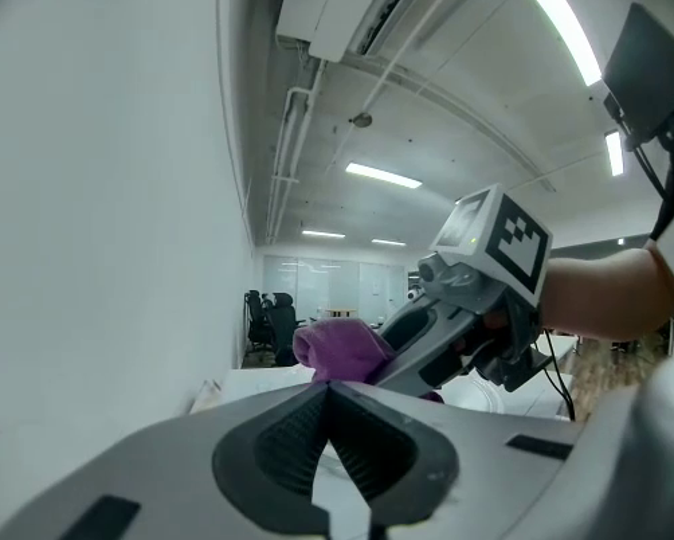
How far are the point at (455,183) and the cloth at pixel (341,348) from each other? I need it in meters.
Answer:
5.04 metres
Depth estimate for the cloth at pixel (341,348), please. I need it in meters.
Answer:
0.13 metres
Assess if the point at (455,183) is at a larger distance from the camera than the point at (194,198).
Answer:
yep
Judge whether the point at (275,109) lies more than 1.1 metres away from the camera.
Answer:
yep
